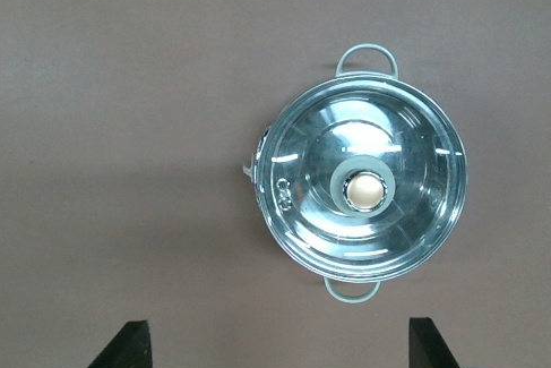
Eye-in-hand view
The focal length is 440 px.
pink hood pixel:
Pink hood not visible
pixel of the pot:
(363, 190)
